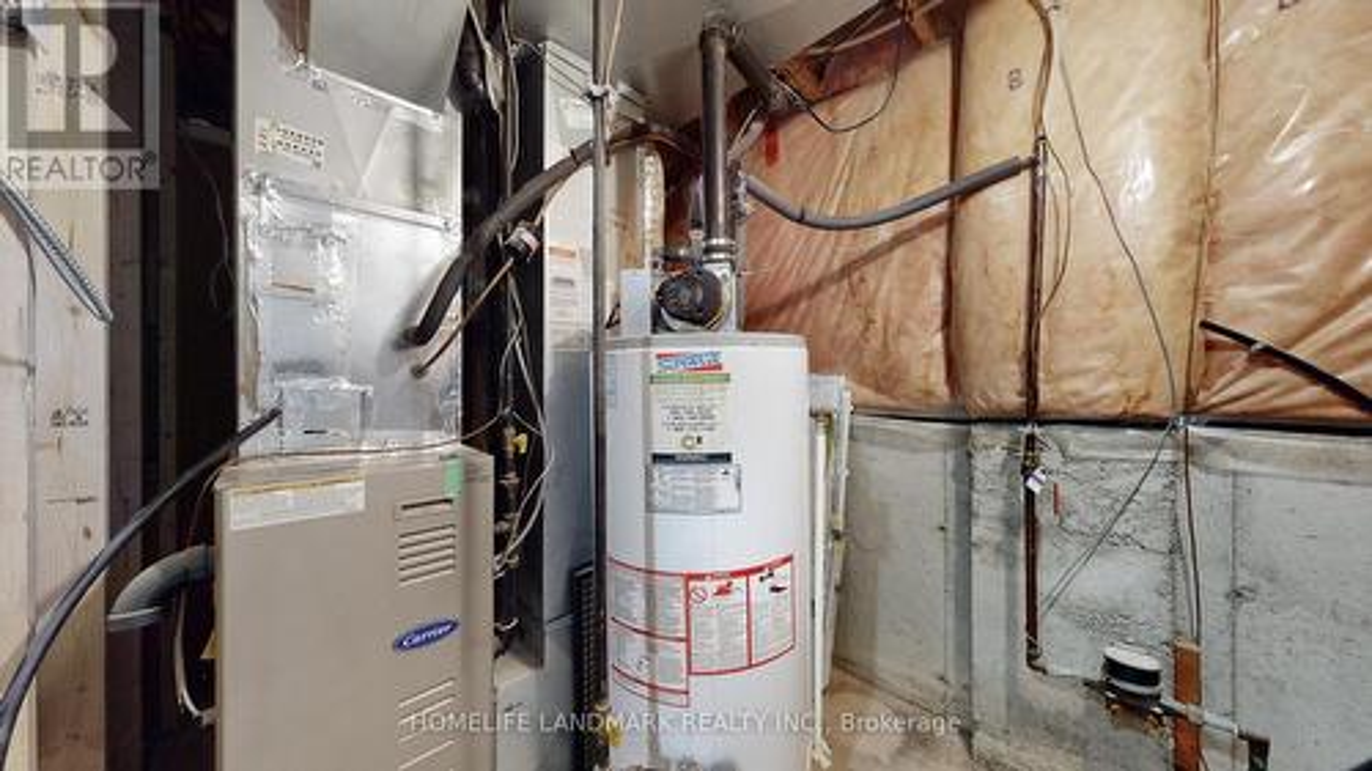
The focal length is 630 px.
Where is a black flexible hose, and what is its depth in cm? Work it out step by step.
Pixel: (509, 218)
Edge pixels: (401, 336), (659, 127)
Size in the image = √((659 − 401)² + (336 − 127)²) = 332 px
Real size ≈ 96.3 cm
Depth = focal length × real size ÷ size in the image = 630 × 96.3 ÷ 332 = 182.7 cm
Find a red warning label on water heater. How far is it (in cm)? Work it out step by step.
Pixel: (698, 624)
Edge pixels: (610, 643), (794, 605)
Size in the image = √((794 − 610)² + (643 − 605)²) = 188 px
Real size ≈ 47.8 cm
Depth = focal length × real size ÷ size in the image = 630 × 47.8 ÷ 188 = 160.2 cm
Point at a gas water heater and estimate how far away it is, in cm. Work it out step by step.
Pixel: (706, 552)
Edge pixels: (706, 338), (712, 766)
Size in the image = √((712 − 706)² + (766 − 338)²) = 428 px
Real size ≈ 109.4 cm
Depth = focal length × real size ÷ size in the image = 630 × 109.4 ÷ 428 = 161.0 cm
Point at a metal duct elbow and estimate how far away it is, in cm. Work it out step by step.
Pixel: (160, 588)
Edge pixels: (108, 626), (209, 550)
Size in the image = √((209 − 108)² + (626 − 550)²) = 126 px
Real size ≈ 26.6 cm
Depth = focal length × real size ÷ size in the image = 630 × 26.6 ÷ 126 = 133.0 cm
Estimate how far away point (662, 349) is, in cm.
161.0
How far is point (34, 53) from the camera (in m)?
1.416
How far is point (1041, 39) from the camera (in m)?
1.938
